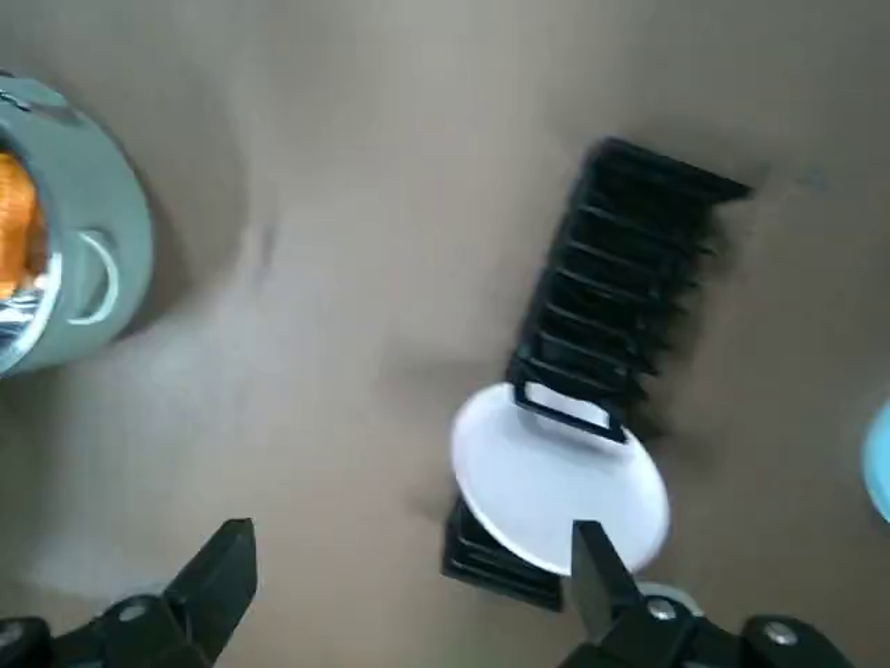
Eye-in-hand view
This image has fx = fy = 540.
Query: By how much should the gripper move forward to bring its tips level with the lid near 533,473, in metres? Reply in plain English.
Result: 0.283 metres forward.
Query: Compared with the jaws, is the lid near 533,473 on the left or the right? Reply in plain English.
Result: Right, I think.
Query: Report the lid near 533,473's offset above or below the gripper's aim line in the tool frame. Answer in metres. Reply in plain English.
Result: The gripper should go 0.093 metres down.
